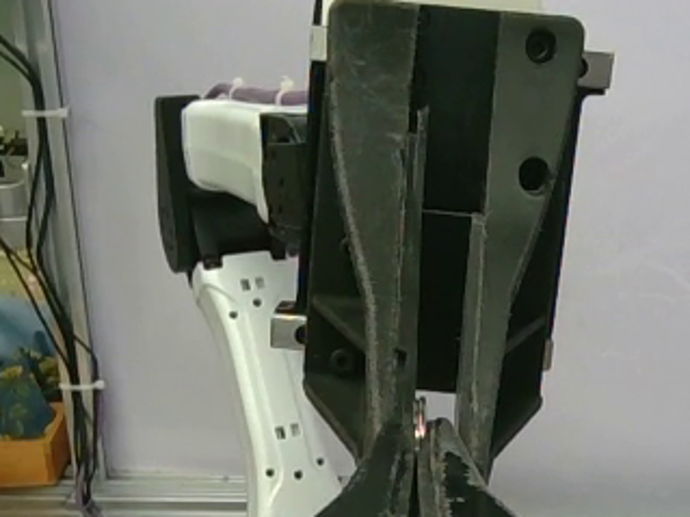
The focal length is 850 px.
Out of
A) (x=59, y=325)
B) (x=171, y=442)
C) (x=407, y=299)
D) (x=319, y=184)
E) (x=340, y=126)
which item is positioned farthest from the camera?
(x=171, y=442)

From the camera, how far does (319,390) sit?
22.0 centimetres

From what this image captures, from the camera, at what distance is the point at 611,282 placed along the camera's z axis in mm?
805

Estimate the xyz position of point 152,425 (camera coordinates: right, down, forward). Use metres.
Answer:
(-0.195, 0.171, 0.874)

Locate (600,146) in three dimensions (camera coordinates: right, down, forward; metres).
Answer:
(0.234, -0.103, 0.769)

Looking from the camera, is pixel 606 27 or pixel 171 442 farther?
pixel 171 442

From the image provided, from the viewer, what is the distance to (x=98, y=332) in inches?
33.21

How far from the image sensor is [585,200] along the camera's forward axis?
78.3cm

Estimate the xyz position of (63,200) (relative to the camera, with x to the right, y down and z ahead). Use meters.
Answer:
(-0.250, -0.050, 0.789)

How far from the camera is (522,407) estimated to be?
0.717 ft

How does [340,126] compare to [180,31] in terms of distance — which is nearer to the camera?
[340,126]

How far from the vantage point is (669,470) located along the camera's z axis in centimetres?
85.7

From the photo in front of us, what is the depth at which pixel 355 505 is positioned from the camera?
0.100 meters

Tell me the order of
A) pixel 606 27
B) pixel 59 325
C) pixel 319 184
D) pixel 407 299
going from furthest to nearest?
pixel 59 325 → pixel 606 27 → pixel 319 184 → pixel 407 299

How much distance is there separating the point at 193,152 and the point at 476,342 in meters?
0.401

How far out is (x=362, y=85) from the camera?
0.670 feet

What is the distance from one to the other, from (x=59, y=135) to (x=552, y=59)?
0.645m

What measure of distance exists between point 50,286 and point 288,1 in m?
0.339

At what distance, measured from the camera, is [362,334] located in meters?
0.215

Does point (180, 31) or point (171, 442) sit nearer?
point (180, 31)

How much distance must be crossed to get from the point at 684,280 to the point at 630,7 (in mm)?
261

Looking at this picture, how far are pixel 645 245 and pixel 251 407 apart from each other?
0.438m

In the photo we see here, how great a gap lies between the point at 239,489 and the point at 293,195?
0.574m
